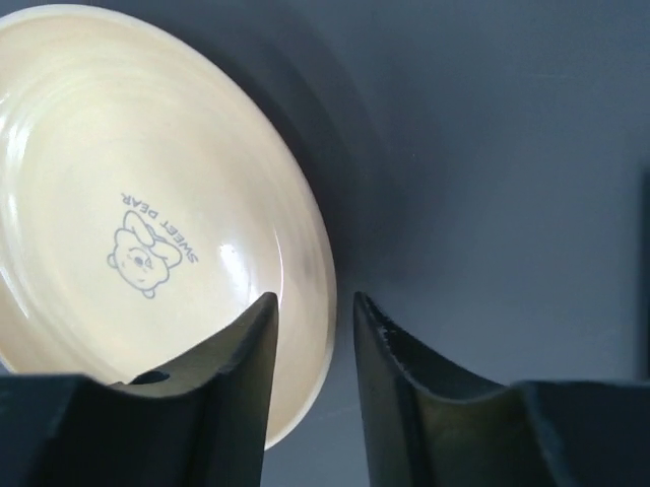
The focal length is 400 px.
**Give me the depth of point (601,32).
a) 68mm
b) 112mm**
b

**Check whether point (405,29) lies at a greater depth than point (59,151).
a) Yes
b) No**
b

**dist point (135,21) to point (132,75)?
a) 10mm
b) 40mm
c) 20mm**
c

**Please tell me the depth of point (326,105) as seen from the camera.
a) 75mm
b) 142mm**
b

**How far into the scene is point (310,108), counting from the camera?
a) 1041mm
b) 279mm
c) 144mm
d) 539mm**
c

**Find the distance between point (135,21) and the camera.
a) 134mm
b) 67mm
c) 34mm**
a

